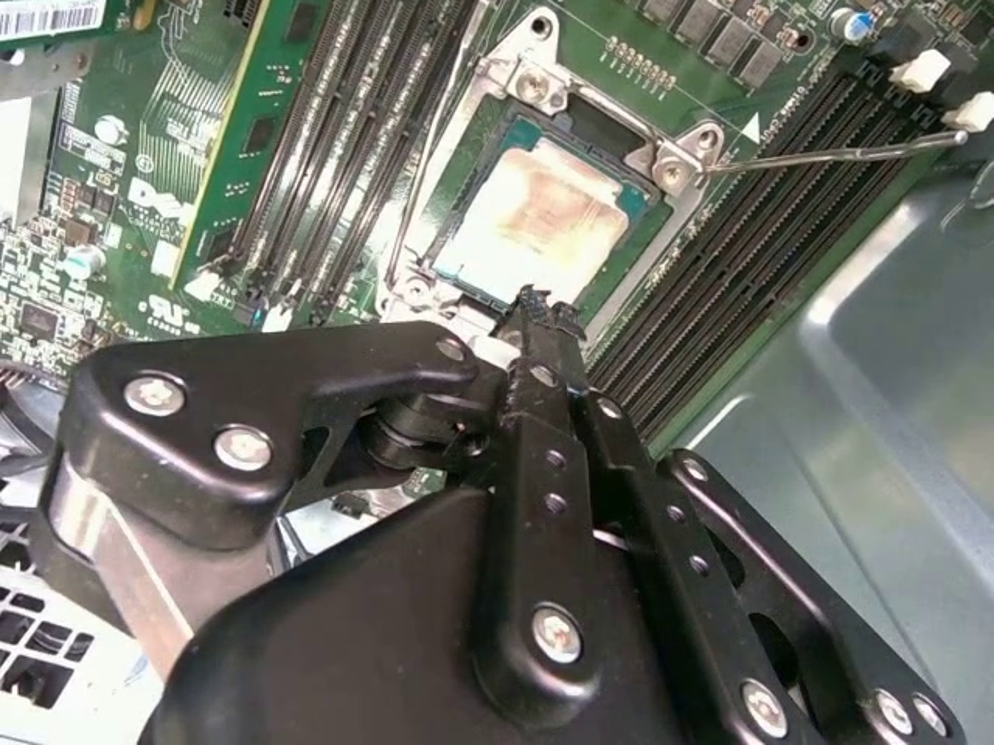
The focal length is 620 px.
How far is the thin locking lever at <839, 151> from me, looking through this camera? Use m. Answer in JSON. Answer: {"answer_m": 0.170}
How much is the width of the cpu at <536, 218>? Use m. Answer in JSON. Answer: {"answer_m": 0.044}
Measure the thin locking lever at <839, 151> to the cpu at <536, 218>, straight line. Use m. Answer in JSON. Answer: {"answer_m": 0.086}
